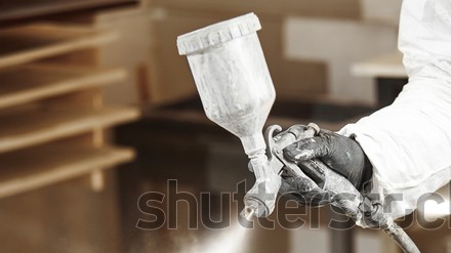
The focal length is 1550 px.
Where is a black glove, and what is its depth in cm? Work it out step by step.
Location: (332, 158)
Opposite edges: (283, 178), (364, 153)
Size in pixels = √((364 - 283)² + (178 - 153)²) = 85 px
Actual size ≈ 10.7 cm
Distance from the camera = focal length · actual size / size in pixels = 1550 · 10.7 / 85 = 195.1 cm
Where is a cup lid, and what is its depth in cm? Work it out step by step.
Location: (217, 34)
Opposite edges: (177, 47), (258, 20)
Size in pixels = √((258 - 177)² + (47 - 20)²) = 85 px
Actual size ≈ 9.7 cm
Distance from the camera = focal length · actual size / size in pixels = 1550 · 9.7 / 85 = 176.9 cm
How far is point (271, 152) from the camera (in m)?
1.89
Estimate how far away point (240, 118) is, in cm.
181.6
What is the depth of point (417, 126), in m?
2.10
